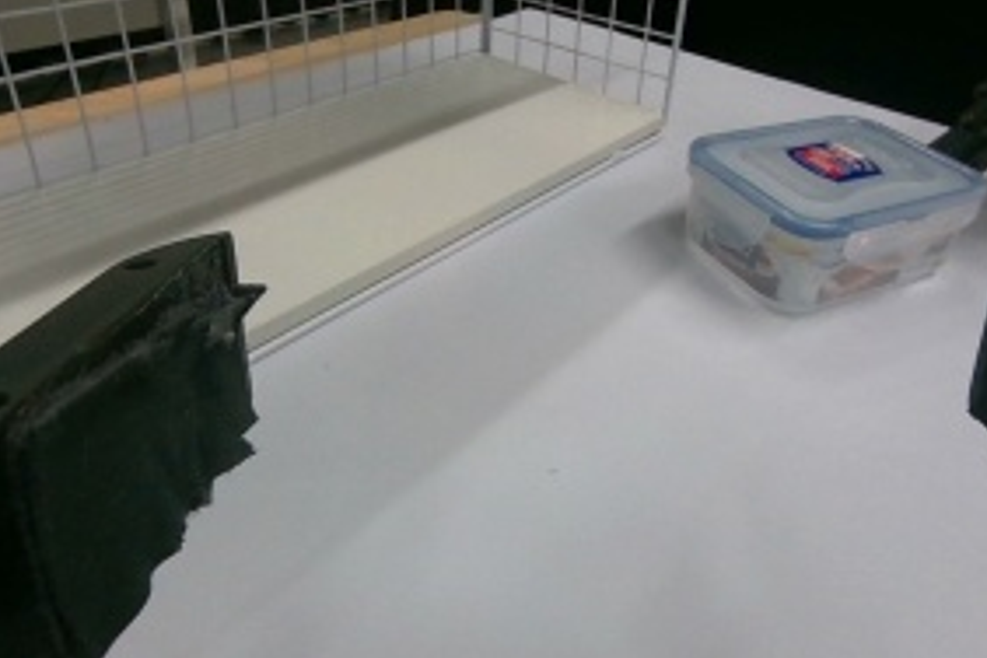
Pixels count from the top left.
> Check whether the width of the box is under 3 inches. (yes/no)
no
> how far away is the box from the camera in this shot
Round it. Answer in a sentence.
From where the picture was taken, the box is about 13 inches away.
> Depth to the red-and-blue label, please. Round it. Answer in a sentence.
The distance from the camera to the red-and-blue label comes out to 14 inches.
